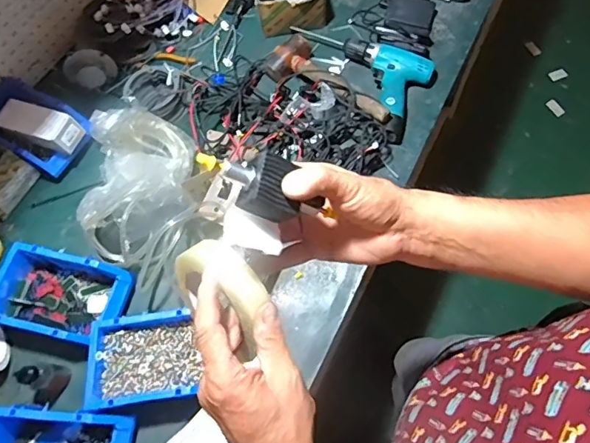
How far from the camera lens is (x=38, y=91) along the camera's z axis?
893 millimetres

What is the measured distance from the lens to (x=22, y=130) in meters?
0.836

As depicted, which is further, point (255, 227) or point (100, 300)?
point (100, 300)

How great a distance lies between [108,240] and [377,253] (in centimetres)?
54.0

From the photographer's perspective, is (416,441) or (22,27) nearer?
(416,441)

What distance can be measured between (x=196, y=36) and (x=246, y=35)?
106mm

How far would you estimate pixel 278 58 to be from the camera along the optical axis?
914 mm

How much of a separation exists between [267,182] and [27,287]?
23.27 inches

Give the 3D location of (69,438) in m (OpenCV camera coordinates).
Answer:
(-0.315, 0.297, 0.769)

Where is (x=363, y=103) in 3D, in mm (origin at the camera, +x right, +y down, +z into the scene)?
(123, -213, 837)

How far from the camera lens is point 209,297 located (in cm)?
40.4

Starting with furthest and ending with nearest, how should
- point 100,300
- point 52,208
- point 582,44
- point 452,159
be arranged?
point 582,44 → point 452,159 → point 52,208 → point 100,300

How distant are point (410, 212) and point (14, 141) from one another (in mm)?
761

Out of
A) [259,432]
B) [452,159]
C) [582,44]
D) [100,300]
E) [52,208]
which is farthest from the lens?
[582,44]

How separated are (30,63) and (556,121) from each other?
167.6cm

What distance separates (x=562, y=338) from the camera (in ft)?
1.038

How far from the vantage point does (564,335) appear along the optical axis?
1.044ft

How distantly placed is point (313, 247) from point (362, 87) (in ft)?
1.890

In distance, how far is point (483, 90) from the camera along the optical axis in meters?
1.701

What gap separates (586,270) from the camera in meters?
0.390

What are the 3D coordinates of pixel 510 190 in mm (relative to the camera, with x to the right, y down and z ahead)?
(776, -114, 1691)

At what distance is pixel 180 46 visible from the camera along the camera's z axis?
3.251ft

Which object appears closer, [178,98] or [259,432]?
[259,432]
